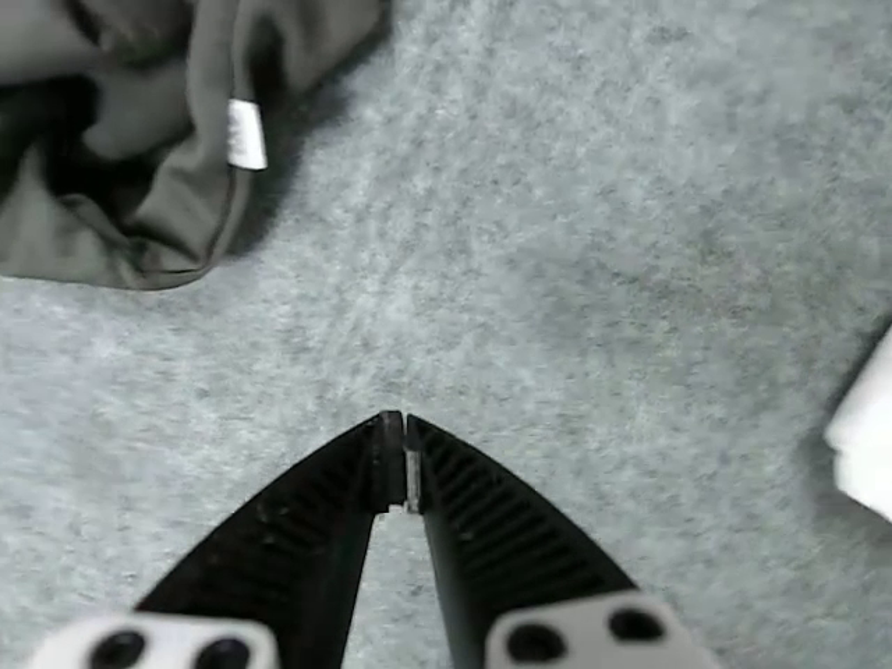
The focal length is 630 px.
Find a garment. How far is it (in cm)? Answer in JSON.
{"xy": [126, 195], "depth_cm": 17.7}
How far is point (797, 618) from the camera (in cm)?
21.3
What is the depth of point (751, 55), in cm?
17.1
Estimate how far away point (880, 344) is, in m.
0.190
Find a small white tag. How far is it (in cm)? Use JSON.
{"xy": [245, 126], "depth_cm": 14.7}
